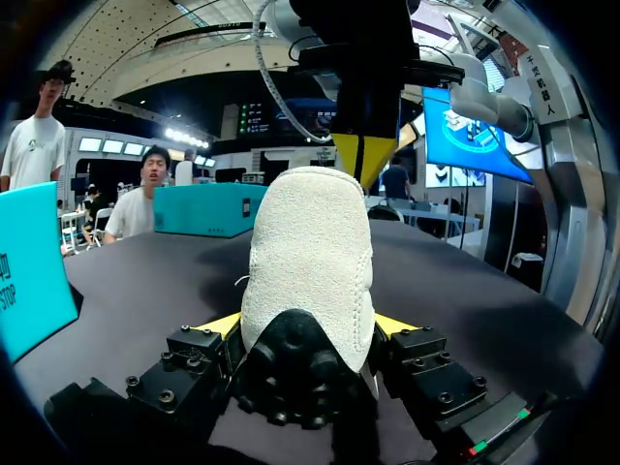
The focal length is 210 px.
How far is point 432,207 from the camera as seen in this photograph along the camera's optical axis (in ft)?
6.87

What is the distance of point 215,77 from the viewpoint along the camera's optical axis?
170.24 inches

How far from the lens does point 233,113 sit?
514.5 cm

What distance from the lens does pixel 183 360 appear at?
5.2 cm

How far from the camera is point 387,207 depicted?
1.68 meters

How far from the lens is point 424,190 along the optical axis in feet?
13.94

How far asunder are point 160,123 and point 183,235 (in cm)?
689.6

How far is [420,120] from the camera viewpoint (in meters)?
4.09

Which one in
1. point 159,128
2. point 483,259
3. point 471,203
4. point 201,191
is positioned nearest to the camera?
point 201,191

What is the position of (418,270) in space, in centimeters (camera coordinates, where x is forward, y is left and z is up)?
(32.3, -19.4, -5.9)

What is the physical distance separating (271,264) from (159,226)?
2.070 ft

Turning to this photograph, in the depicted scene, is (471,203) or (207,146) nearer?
(471,203)

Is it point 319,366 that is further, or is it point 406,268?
point 406,268

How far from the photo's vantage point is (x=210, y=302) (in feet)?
0.65

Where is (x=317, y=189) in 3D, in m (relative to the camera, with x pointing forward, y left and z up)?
(0.068, -0.003, 0.016)

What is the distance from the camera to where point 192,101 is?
4.52 meters

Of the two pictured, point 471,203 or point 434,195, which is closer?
point 471,203

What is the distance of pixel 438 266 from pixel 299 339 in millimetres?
379

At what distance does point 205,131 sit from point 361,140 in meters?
6.75

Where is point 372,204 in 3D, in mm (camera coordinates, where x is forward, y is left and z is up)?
(1997, -654, 330)

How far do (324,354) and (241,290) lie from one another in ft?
0.64

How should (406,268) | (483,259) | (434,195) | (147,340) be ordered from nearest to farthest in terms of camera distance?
1. (147,340)
2. (406,268)
3. (483,259)
4. (434,195)

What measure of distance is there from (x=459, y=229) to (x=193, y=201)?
308.5 centimetres
